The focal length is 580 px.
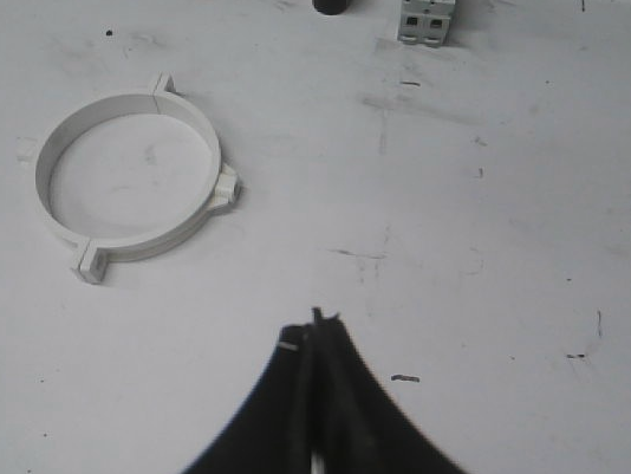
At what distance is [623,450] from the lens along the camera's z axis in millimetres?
318

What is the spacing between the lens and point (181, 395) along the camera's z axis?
0.33 metres

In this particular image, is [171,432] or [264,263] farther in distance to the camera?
[264,263]

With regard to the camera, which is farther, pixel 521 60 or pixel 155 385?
pixel 521 60

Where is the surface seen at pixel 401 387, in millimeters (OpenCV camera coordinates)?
(48, 83, 330)

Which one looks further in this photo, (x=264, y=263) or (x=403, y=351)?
(x=264, y=263)

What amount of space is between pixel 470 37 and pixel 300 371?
0.41 m

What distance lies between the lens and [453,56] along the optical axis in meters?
0.44

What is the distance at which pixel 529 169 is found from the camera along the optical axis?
15.52 inches

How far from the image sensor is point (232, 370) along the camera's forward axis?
0.33m

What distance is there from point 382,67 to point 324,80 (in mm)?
45

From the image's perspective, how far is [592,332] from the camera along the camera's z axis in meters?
0.34

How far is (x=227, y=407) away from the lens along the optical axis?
1.060 ft

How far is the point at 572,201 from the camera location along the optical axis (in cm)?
38.4

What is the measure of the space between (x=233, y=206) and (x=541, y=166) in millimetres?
209

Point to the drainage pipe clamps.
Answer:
(128, 179)

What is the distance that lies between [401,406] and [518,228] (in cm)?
13.7

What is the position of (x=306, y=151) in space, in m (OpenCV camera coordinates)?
(-0.006, -0.059, 0.400)
